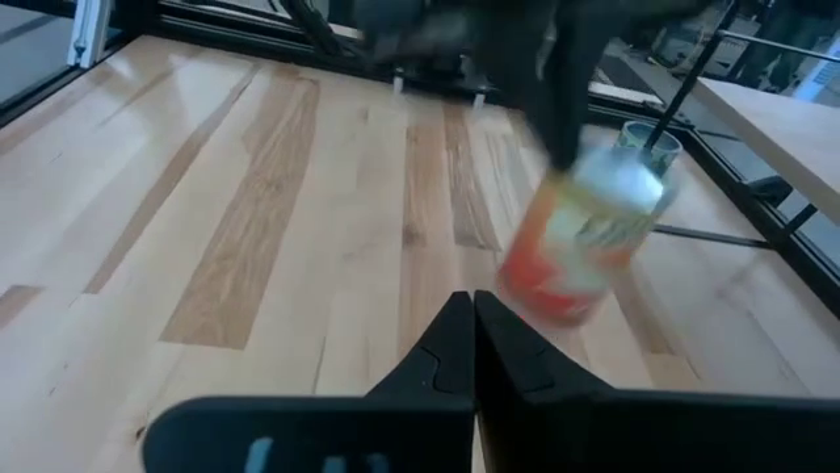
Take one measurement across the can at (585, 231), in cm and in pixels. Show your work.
Actual size ~ 6.3 cm
Edges: (534, 196), (629, 261)
Size in the image = sqrt((629 - 534)**2 + (261 - 196)**2) = 115 px
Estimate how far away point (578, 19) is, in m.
0.195
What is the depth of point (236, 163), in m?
0.361
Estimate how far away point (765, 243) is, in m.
0.445
